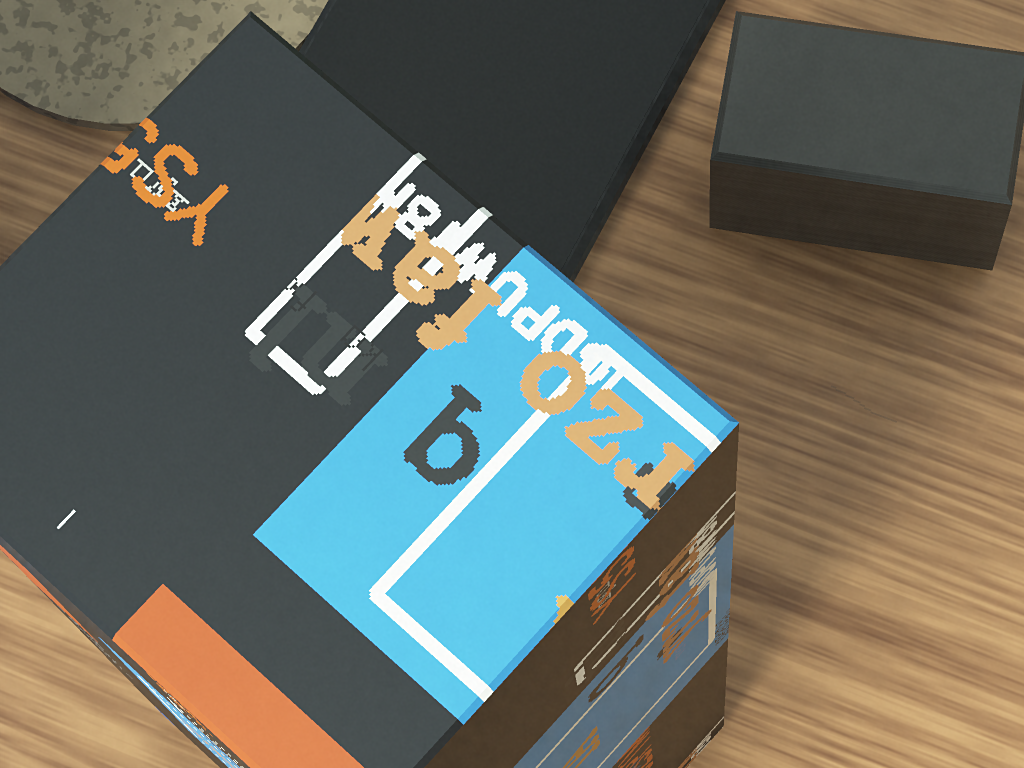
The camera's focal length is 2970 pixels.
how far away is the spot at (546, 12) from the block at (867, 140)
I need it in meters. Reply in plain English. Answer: The estimated distance from the spot at (546, 12) to the block at (867, 140) is 0.078 m.
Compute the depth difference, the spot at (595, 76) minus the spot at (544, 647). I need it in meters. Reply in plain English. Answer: The spot at (595, 76) is more remote from the camera than the spot at (544, 647) by 0.228 m.
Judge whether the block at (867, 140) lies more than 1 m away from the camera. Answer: No.
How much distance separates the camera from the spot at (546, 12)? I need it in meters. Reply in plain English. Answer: Seen from the camera, the spot at (546, 12) lies at a depth of 0.578 m.
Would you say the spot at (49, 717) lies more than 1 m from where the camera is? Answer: No.
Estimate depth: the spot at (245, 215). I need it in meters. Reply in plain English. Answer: The camera depth at the spot at (245, 215) is 0.356 m.
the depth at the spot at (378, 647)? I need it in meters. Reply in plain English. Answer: The z-distance from the camera to the spot at (378, 647) is 0.341 m.
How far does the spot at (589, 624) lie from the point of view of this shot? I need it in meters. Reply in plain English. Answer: The distance between the lens and the spot at (589, 624) is 0.359 m.
